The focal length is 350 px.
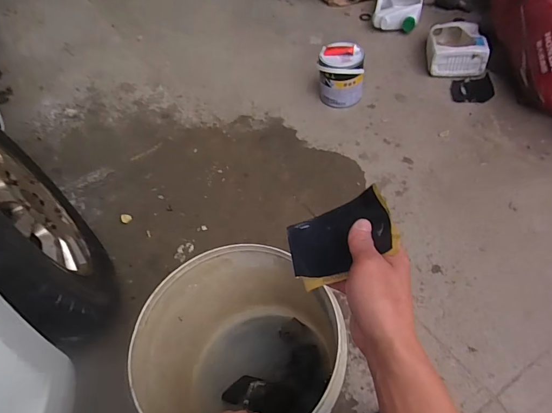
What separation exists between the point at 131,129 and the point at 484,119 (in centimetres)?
124.0

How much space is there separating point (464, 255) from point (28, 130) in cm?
151.9

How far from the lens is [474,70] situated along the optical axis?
130.5cm

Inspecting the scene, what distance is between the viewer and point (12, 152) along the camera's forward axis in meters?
0.919

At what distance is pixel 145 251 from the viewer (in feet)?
3.435

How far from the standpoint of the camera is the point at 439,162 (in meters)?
1.102

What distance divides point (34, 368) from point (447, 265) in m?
0.914

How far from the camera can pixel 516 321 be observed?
0.770 m

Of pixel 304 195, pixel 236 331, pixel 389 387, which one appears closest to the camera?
pixel 389 387

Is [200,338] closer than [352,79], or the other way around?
[200,338]

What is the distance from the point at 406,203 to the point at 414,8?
99.2cm

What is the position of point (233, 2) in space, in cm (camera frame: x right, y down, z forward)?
(-20.6, -104.0, 199.1)

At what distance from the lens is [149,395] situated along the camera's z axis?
0.499 m

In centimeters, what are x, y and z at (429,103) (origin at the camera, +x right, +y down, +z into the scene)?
(57.3, -37.5, 131.0)

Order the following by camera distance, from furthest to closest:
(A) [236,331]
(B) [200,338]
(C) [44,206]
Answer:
1. (C) [44,206]
2. (A) [236,331]
3. (B) [200,338]

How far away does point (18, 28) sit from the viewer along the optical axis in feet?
6.272

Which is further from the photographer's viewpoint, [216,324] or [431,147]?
[431,147]

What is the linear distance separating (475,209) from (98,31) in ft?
5.981

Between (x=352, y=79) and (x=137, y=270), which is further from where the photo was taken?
(x=352, y=79)

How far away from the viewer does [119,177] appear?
4.144 ft

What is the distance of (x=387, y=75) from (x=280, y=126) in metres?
0.510

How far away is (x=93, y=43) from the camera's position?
5.724 ft

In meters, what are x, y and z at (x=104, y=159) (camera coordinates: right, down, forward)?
(-0.586, -0.152, 1.312)
